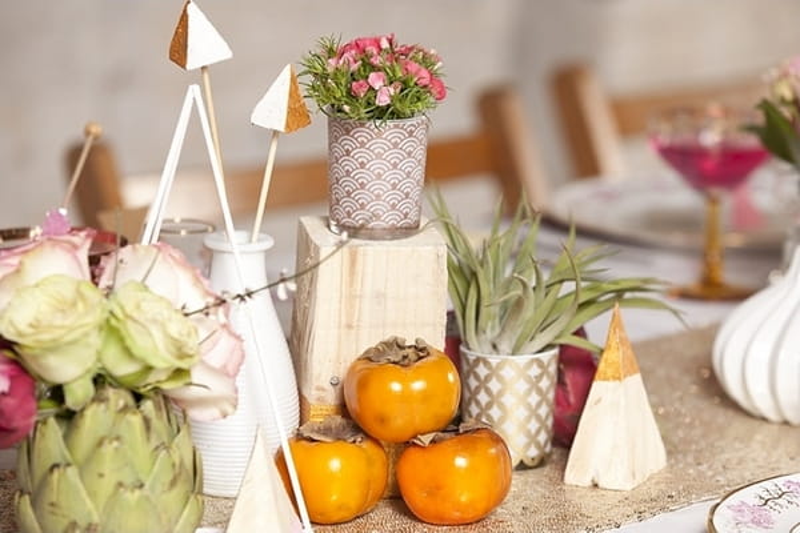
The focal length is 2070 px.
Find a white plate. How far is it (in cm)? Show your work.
Location: (675, 212)
Opposite edges: (550, 209), (787, 215)
Size in pixels = √((787 - 550)² + (215 - 209)²) = 237 px
True size ≈ 24.1 cm
Depth = focal length × true size / size in pixels = 2070 × 24.1 / 237 = 210.5 cm
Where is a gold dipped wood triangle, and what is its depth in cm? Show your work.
Location: (616, 423)
Opposite edges: (612, 488), (618, 304)
Size in pixels = √((618 - 612)² + (488 - 304)²) = 184 px
True size ≈ 11.9 cm
Depth = focal length × true size / size in pixels = 2070 × 11.9 / 184 = 133.9 cm
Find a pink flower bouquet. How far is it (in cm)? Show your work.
Location: (374, 79)
Opposite edges: (300, 73), (443, 83)
Size in pixels = √((443 - 300)² + (83 - 73)²) = 143 px
True size ≈ 8.8 cm
Depth = focal length × true size / size in pixels = 2070 × 8.8 / 143 = 127.4 cm
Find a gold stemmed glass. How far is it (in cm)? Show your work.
Location: (710, 175)
Opposite edges: (704, 105), (718, 299)
Size in pixels = √((718 - 704)² + (299 - 105)²) = 195 px
True size ≈ 17.9 cm
Depth = focal length × true size / size in pixels = 2070 × 17.9 / 195 = 190.0 cm
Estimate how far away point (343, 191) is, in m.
1.309
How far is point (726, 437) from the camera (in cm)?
144.6
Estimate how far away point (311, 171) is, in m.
2.150
